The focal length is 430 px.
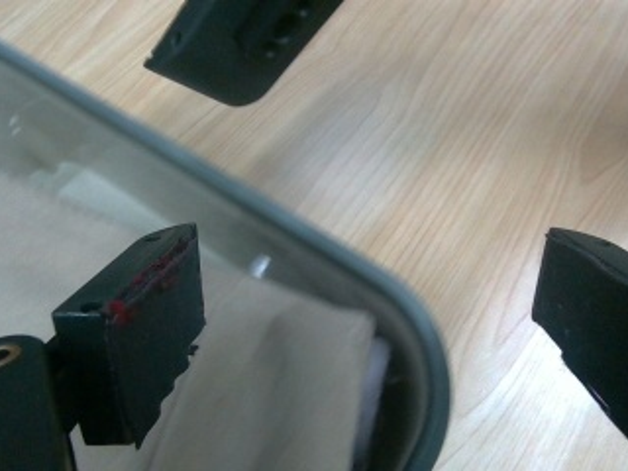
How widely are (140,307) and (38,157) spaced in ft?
0.765

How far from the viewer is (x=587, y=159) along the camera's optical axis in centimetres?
23.8

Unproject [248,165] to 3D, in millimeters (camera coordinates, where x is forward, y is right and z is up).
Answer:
(255, -39, 41)

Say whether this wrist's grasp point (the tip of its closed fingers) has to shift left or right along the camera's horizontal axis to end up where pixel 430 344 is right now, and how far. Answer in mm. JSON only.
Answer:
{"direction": "right", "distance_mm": 18}

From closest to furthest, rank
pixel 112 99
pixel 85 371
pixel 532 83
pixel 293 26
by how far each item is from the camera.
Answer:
pixel 85 371 < pixel 293 26 < pixel 532 83 < pixel 112 99

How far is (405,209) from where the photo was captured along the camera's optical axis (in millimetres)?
235

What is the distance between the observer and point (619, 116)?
0.248m

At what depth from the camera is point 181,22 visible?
84mm

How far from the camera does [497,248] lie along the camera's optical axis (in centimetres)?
22.0

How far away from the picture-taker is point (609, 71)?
0.862 ft

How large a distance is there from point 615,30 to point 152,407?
13.75 inches

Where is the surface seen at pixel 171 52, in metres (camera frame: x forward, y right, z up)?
(0.086, -0.028, 0.037)

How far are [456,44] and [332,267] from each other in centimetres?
22.0

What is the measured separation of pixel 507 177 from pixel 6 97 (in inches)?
10.47

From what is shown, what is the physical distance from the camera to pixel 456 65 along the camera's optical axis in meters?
0.275

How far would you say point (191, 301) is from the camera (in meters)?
0.092

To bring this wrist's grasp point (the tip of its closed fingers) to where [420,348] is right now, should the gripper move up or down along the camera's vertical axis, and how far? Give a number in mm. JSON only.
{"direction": "down", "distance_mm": 24}

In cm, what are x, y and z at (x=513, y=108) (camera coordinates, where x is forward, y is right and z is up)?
(25.7, 12.3, 7.8)

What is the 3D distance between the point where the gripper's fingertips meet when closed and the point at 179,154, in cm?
8.2

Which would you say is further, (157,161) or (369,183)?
(369,183)

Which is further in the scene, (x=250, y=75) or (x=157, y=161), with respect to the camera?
(x=157, y=161)

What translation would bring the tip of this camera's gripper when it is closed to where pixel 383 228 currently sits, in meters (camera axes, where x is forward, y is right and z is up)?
(0.117, 0.024, 0.011)

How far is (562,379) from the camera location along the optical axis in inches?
7.51

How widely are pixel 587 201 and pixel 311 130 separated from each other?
0.163 m

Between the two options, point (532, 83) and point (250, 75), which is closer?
point (250, 75)

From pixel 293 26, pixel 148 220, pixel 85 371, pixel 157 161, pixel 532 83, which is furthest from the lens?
pixel 532 83
